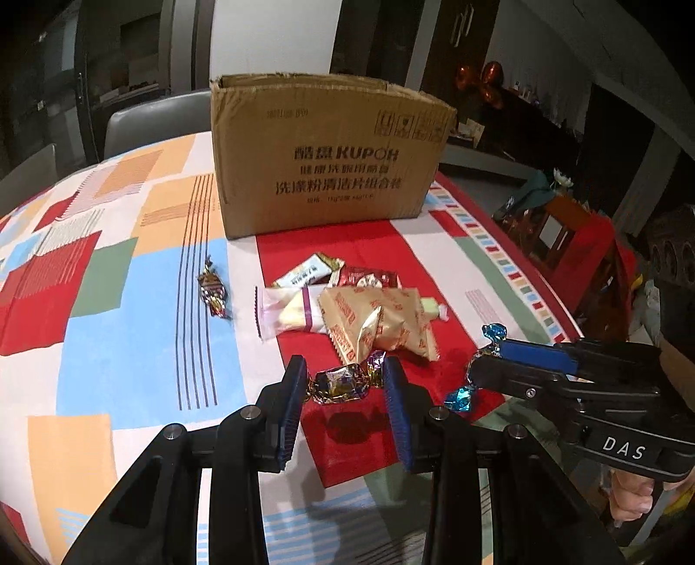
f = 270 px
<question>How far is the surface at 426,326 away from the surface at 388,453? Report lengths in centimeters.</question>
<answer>Just about 9.4 centimeters.</answer>
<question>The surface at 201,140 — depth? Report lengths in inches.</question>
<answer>Depth: 17.2 inches.</answer>
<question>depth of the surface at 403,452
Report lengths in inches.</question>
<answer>It's roughly 2.8 inches from the lens.</answer>
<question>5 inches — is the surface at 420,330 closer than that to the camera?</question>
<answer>no</answer>
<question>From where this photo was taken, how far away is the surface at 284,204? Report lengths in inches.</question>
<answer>Around 9.5 inches.</answer>
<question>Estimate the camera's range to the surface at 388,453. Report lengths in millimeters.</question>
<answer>148 millimeters from the camera.</answer>
